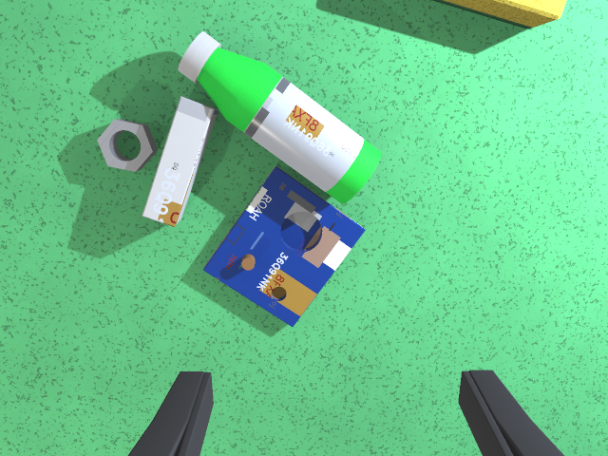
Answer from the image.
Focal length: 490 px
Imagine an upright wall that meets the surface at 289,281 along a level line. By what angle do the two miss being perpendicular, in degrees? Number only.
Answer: 0
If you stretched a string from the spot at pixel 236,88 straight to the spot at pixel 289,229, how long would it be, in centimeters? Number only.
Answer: 11
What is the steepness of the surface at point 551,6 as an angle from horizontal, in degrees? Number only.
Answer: 0
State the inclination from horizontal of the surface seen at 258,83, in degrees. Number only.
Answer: 23
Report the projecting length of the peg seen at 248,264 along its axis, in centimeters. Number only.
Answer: 1
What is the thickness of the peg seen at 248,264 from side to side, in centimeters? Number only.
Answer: 1
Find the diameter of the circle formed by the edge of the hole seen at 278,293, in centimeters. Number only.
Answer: 1
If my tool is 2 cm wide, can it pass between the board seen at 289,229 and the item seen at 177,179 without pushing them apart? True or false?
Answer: true
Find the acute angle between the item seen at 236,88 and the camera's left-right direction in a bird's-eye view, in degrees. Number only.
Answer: 36
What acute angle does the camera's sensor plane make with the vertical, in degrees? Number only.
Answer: 77
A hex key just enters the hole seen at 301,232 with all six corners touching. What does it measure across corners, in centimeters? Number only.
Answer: 3
